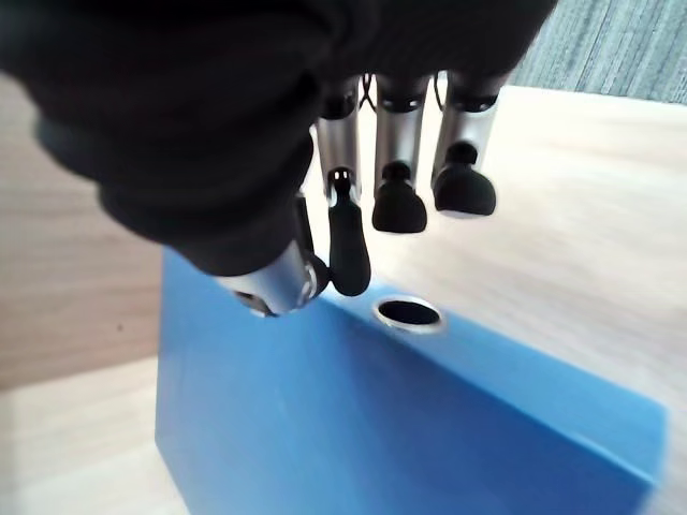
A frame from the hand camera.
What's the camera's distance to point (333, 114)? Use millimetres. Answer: The depth is 134 mm.
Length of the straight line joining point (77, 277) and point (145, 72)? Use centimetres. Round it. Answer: Just about 40 cm.
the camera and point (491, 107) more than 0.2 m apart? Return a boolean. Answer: false
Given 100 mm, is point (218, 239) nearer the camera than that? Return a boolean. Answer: true
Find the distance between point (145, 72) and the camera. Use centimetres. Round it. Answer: 4 cm, roughly.
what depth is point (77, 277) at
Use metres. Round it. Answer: Depth: 0.36 m.
